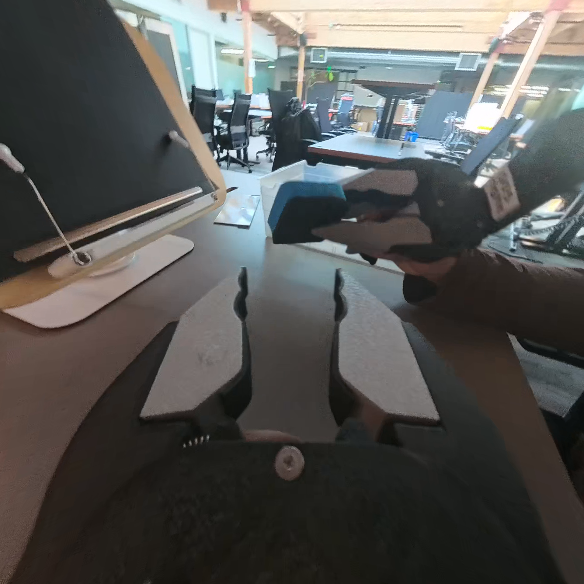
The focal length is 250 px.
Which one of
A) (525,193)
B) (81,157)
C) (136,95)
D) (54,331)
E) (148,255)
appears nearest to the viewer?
(525,193)

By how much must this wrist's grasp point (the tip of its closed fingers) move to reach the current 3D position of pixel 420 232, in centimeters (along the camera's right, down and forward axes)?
(10.8, -3.5, 5.3)

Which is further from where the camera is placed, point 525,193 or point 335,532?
point 525,193

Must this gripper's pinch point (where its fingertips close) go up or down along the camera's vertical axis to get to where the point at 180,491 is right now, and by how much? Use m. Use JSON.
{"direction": "down", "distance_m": 0.052}

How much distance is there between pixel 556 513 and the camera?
165 mm

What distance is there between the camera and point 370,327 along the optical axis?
0.090 metres

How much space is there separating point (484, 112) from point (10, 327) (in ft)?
22.600

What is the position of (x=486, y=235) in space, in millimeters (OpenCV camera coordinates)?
(174, -51, 219)

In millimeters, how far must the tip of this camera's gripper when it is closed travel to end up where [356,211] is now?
126

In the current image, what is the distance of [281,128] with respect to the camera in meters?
1.958

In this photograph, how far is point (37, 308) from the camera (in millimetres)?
270

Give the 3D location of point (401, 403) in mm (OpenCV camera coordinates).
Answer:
(29, 30, 65)

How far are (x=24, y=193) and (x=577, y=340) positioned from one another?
569 millimetres

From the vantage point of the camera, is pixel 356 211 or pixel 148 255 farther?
pixel 148 255

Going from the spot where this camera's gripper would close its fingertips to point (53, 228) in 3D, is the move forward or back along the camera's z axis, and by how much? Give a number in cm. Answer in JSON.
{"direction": "forward", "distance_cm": 4.5}

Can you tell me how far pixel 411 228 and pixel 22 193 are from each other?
30.6 cm

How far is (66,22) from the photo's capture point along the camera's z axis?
0.241 metres

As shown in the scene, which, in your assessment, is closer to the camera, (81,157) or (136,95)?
(81,157)

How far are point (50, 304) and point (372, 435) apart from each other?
14.27 inches

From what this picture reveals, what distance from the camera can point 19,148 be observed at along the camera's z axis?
0.190m

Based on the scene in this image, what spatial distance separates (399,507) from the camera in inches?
1.74

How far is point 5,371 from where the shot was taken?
0.214m

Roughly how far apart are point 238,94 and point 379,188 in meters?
3.915

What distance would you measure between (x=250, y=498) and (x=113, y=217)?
276 mm

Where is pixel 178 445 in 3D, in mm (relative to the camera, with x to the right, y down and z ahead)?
(-26, 35, 57)

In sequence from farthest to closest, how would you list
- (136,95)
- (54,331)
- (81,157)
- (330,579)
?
(136,95)
(54,331)
(81,157)
(330,579)

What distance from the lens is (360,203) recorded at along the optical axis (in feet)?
0.726
